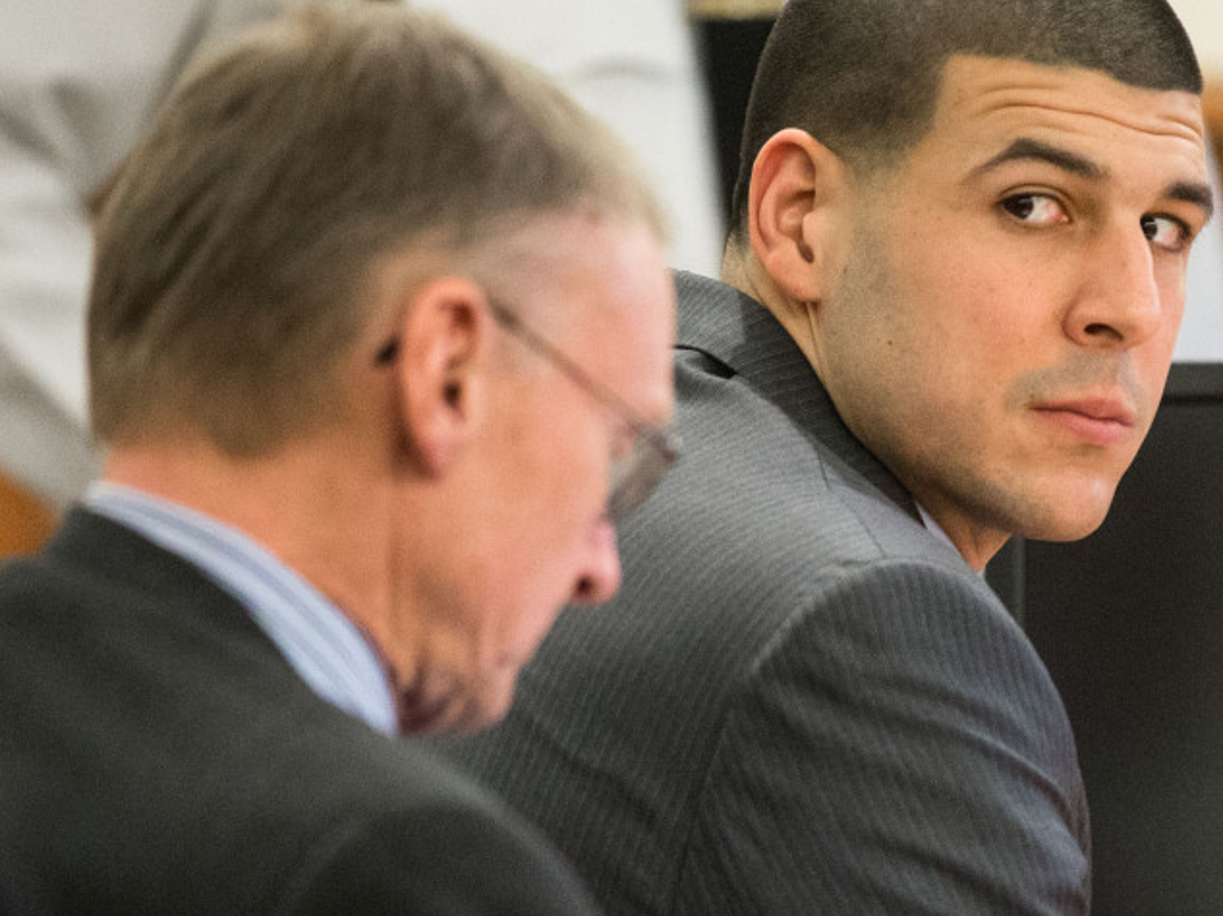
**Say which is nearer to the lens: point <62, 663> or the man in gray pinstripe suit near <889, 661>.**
point <62, 663>

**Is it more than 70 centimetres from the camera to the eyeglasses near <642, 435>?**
yes

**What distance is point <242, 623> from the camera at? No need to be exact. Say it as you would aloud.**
one hundred thirty-one centimetres

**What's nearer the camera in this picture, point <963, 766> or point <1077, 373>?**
point <963, 766>

